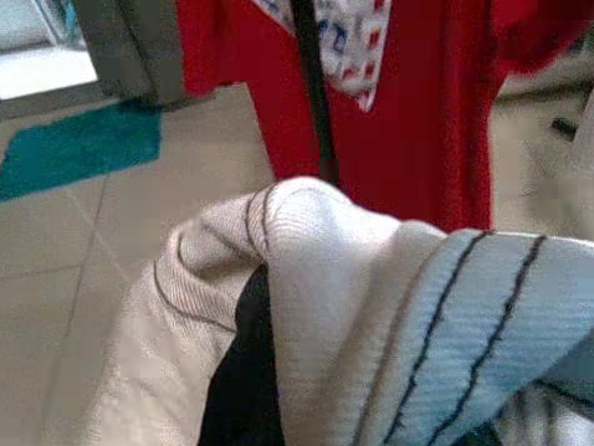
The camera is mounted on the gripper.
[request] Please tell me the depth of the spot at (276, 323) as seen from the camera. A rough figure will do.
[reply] The camera is 7cm from the spot at (276, 323).
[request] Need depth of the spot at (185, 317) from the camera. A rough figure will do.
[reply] I'd estimate 11cm.
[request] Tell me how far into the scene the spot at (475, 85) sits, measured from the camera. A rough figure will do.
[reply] 50cm from the camera.
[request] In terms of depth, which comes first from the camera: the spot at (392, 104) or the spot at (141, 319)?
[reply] Going with the spot at (141, 319).
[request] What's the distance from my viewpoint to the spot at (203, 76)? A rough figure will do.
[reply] It's 58cm away.
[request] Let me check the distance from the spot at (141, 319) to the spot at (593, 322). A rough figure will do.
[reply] It comes to 9cm.
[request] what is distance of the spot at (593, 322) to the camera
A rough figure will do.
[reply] Depth: 6cm.
